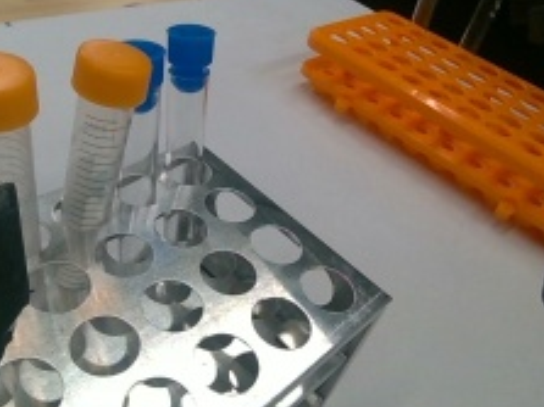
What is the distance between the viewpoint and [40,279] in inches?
5.87

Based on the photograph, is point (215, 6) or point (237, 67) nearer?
point (237, 67)

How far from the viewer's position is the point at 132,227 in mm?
174

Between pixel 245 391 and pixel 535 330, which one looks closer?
pixel 245 391

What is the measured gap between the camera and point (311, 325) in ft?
0.543

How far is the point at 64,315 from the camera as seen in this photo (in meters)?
0.143

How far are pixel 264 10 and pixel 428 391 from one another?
417 millimetres

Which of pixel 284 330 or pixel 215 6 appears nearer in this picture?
pixel 284 330

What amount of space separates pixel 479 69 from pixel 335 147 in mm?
143

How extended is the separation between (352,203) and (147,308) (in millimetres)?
210

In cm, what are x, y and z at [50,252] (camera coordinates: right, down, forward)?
(-6.8, 1.5, 15.7)

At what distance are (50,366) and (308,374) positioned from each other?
71mm

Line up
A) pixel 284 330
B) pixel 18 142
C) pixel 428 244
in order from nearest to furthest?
pixel 18 142, pixel 284 330, pixel 428 244

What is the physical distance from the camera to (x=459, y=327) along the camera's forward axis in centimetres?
28.6

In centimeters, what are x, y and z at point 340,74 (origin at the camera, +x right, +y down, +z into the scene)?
(5.4, -10.3, 42.6)

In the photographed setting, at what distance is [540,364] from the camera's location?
0.282m

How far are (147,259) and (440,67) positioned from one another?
1.077 feet

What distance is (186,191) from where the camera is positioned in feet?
0.639

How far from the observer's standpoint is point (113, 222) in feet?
0.566

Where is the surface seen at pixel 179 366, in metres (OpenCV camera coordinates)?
(-0.025, 0.044, 0.142)

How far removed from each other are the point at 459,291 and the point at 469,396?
0.220ft

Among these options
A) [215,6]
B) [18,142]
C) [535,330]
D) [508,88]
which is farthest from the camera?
[215,6]

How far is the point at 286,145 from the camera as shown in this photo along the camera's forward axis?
1.216ft
